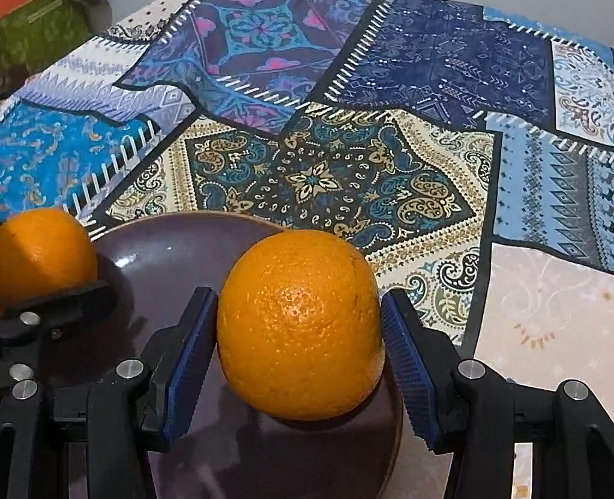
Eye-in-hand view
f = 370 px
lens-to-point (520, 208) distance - 0.214 m.
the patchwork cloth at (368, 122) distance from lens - 0.268 m.
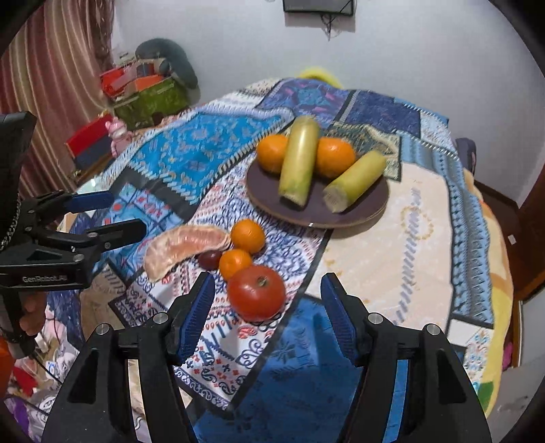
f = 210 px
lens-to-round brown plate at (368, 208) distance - 0.226 m.
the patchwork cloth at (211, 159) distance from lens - 0.340 m.
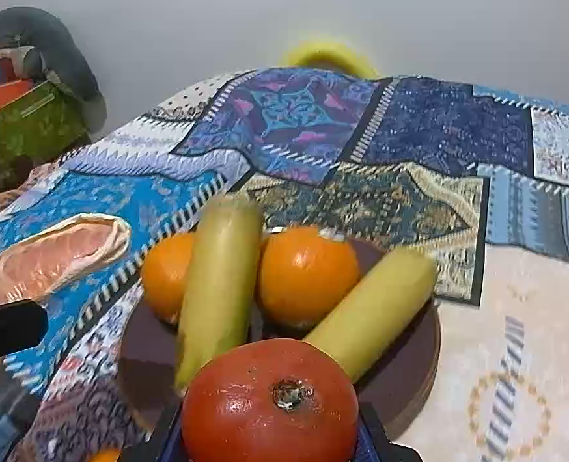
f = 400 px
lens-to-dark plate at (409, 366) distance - 0.197 m.
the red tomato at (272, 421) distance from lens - 0.083 m.
